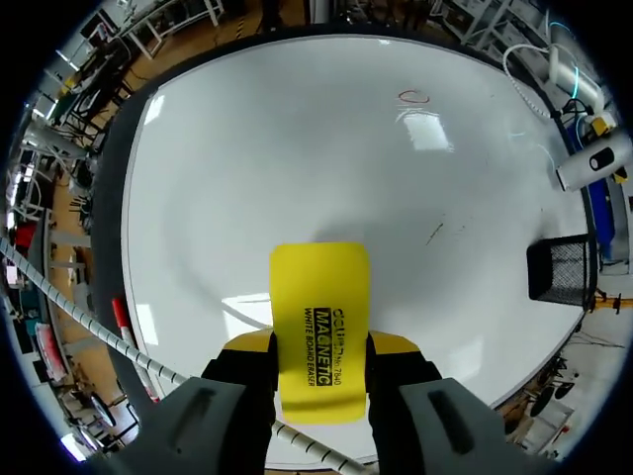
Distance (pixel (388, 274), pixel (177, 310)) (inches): 8
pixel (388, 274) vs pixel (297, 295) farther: pixel (388, 274)
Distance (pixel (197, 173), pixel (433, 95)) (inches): 11
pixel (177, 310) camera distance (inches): 6
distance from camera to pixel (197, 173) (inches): 7
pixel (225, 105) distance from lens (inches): 7
